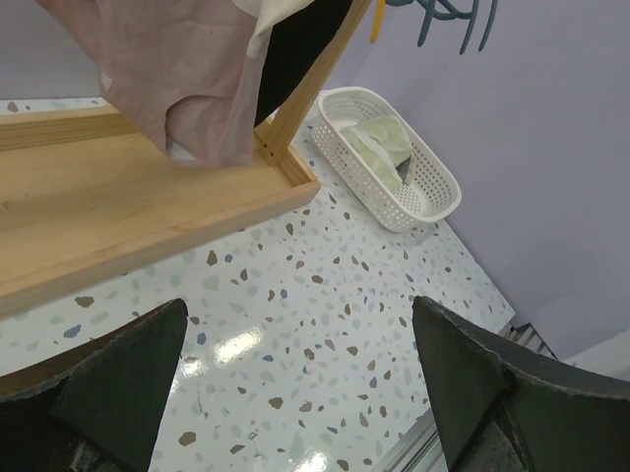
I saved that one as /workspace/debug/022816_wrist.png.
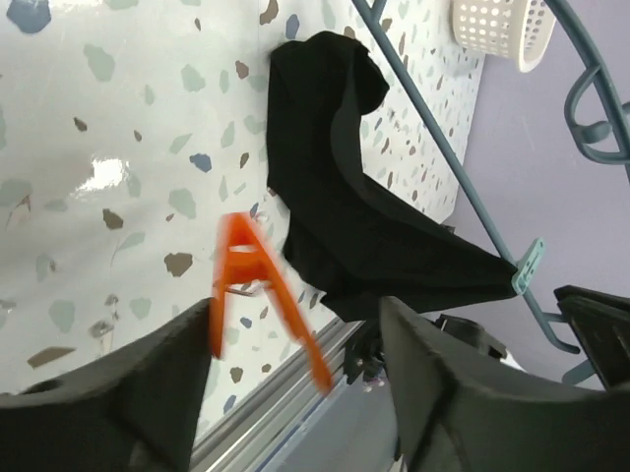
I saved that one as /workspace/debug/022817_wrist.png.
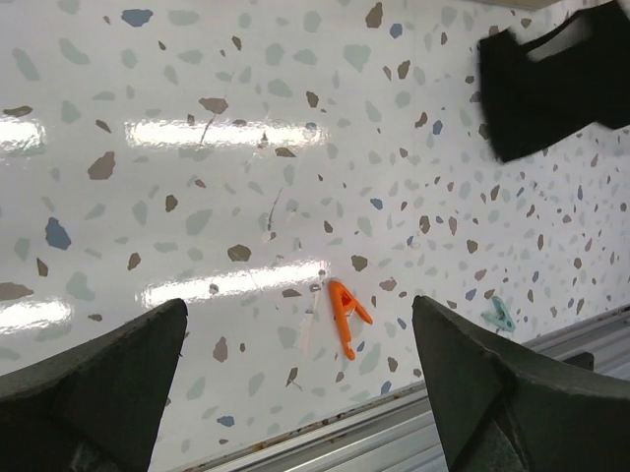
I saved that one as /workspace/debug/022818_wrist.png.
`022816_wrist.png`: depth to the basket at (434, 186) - 35 in.
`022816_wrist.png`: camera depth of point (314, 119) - 34 in.
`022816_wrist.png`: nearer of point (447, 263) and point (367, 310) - Point (367, 310).
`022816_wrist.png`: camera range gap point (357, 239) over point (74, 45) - 8 in.
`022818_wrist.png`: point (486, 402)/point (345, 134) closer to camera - Point (486, 402).
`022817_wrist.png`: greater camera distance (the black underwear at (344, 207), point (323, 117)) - The black underwear at (344, 207).
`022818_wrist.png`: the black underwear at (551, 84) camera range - 15 in.
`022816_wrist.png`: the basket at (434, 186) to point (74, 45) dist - 29 in.
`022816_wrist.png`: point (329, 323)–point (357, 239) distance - 8 in.
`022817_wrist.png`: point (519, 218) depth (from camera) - 27 in.
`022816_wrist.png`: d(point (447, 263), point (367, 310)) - 11 in.
